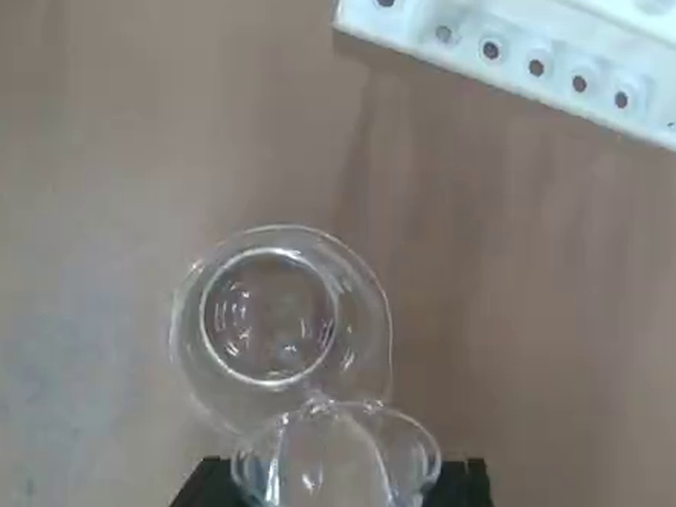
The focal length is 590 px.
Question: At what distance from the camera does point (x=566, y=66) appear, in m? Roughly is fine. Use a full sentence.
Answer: Point (x=566, y=66) appears at a camera distance of 0.33 metres.

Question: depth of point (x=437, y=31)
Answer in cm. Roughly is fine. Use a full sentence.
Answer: The estimated depth of point (x=437, y=31) from the camera is 31 centimetres.

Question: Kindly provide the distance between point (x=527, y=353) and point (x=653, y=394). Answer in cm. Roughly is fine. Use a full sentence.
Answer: A straight line from point (x=527, y=353) to point (x=653, y=394) would be 9 centimetres long.

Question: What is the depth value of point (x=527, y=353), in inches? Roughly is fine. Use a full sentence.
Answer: From where the picture was taken, point (x=527, y=353) is about 13 inches away.

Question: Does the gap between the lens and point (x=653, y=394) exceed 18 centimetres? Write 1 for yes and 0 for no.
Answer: 1

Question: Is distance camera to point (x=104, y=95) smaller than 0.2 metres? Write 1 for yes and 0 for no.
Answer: 0

